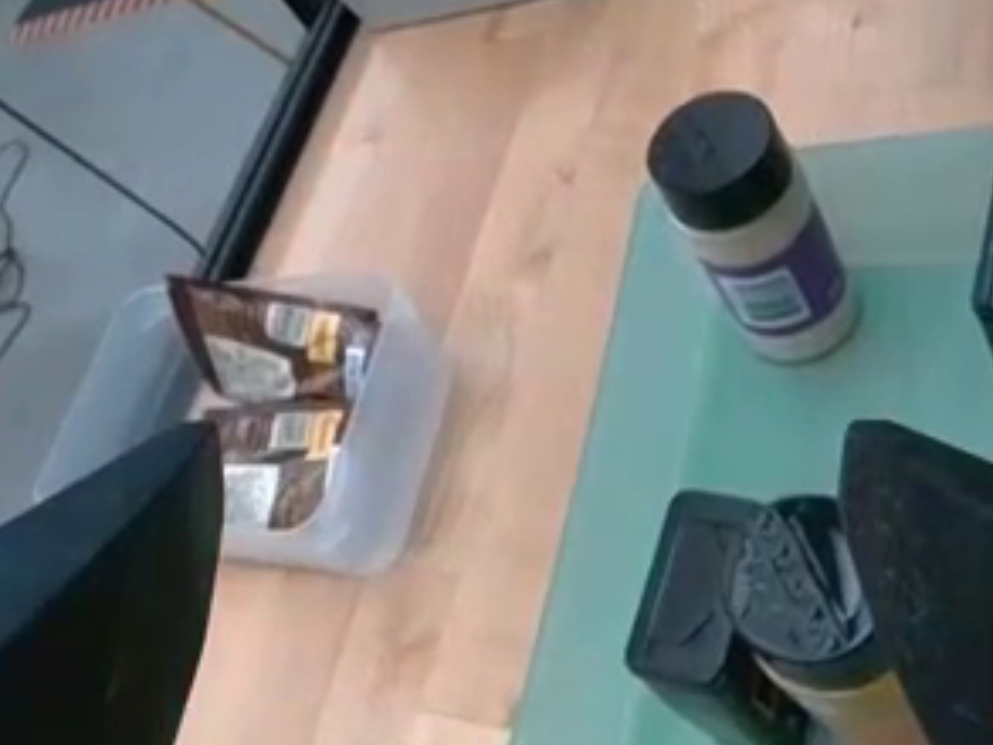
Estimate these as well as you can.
- Determine the physical width of the black lid at pixel (720, 157).
- Approx. 42 mm
- Along the viewing direction, how far away is the black lid at pixel (720, 157)?
- Approx. 359 mm
